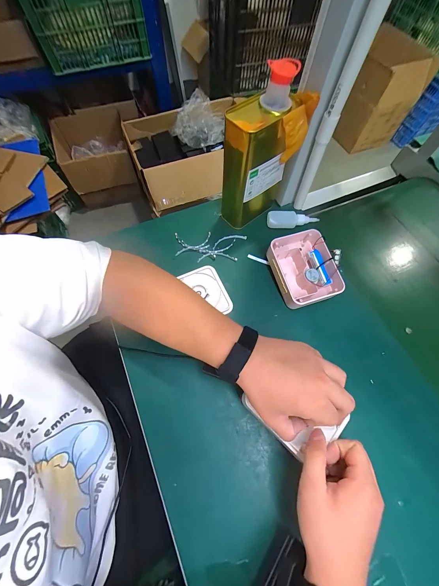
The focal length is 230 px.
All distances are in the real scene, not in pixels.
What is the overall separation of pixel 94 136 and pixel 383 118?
70.58 inches

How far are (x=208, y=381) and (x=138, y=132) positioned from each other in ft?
4.518

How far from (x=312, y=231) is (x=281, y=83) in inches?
8.79

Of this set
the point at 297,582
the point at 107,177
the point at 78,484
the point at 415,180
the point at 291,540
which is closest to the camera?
the point at 297,582

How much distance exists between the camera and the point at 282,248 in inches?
18.06

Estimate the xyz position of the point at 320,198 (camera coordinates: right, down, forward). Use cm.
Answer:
(27.9, -25.9, 64.4)

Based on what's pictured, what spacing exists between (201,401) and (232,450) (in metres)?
0.081

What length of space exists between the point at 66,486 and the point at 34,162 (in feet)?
3.408

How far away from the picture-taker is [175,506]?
0.318 m

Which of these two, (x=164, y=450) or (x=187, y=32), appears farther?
(x=187, y=32)

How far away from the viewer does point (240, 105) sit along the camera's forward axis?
1.138ft

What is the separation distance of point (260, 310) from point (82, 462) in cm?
36.3

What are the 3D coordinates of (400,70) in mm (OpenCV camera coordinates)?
(950, -1164, 1230)

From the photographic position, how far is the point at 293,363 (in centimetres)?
27.0

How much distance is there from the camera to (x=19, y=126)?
1151 mm

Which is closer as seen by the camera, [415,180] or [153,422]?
[153,422]

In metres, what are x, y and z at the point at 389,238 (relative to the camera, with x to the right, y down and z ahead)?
(0.467, -0.149, 0.641)

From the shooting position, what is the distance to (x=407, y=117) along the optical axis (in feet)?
5.008

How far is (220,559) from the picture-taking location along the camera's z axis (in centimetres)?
29.4

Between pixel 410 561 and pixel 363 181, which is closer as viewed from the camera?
pixel 410 561

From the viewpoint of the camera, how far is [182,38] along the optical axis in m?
1.406

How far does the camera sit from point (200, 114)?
1200 mm

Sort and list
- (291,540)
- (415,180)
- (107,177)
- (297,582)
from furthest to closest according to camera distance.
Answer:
(107,177) > (415,180) > (291,540) > (297,582)
